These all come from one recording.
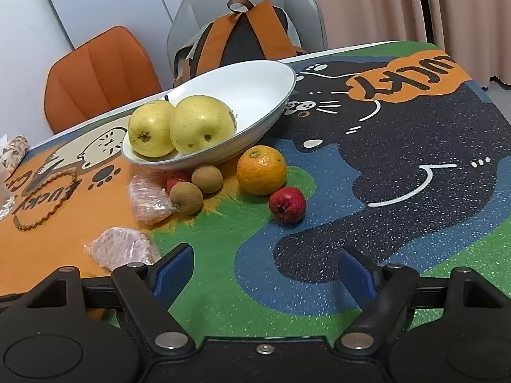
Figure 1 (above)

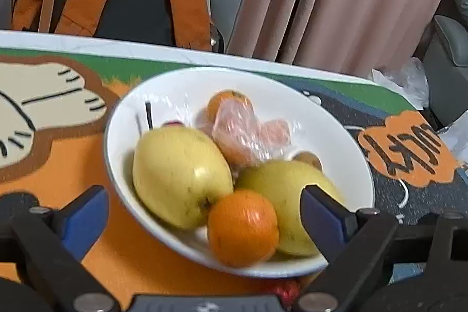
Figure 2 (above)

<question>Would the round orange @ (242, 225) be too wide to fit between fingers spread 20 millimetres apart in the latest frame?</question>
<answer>Yes</answer>
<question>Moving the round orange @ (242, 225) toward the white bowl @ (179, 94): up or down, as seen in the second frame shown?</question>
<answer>Up</answer>
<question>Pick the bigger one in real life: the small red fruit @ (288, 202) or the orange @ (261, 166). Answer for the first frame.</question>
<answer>The orange</answer>
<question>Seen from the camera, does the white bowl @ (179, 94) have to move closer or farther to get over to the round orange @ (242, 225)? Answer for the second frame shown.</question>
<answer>Closer</answer>
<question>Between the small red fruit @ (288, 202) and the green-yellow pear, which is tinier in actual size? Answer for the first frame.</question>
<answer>The small red fruit</answer>
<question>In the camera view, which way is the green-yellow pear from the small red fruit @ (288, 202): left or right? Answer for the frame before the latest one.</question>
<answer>Left</answer>
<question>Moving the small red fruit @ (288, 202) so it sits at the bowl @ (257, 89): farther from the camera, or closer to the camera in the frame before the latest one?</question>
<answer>Farther</answer>
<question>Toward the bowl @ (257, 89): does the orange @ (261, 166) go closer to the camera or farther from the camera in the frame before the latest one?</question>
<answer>Farther</answer>
